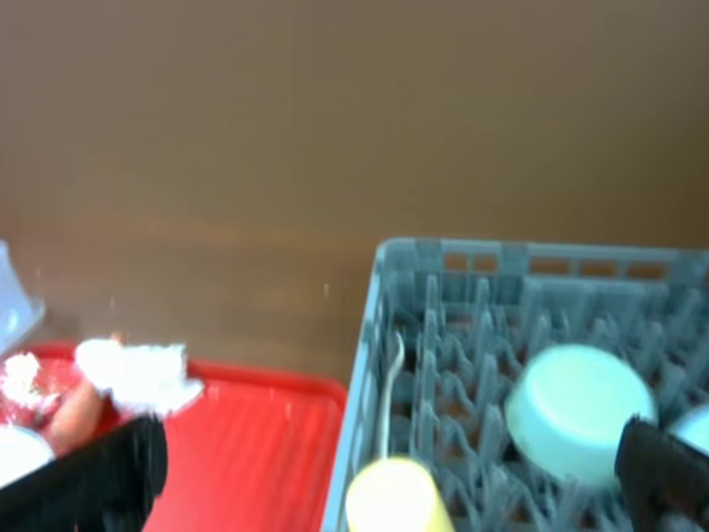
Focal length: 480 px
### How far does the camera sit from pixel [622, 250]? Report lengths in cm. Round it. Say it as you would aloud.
fifty centimetres

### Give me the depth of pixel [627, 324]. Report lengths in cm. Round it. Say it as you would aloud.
forty-nine centimetres

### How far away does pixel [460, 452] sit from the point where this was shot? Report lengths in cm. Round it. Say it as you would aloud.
forty-two centimetres

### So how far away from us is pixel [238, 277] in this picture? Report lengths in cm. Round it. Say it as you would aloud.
sixty-seven centimetres

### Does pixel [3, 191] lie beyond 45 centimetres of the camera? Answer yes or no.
yes

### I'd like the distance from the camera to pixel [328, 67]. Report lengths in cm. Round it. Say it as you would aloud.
fifty-nine centimetres

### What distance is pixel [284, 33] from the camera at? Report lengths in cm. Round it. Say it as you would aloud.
fifty-eight centimetres

